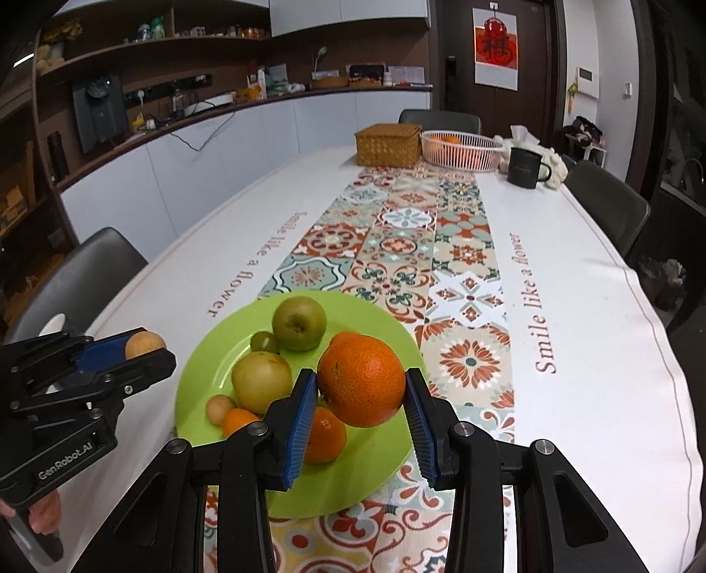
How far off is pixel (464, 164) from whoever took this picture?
Somewhere near 65.6 centimeters.
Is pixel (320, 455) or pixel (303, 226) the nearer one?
Pixel (320, 455) is closer to the camera.
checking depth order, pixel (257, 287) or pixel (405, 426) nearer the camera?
Pixel (405, 426).
